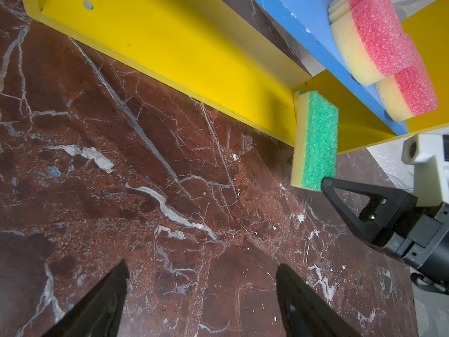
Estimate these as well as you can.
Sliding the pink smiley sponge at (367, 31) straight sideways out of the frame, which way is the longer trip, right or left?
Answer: Left
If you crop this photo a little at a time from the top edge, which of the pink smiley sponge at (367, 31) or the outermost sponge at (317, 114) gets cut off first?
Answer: The pink smiley sponge
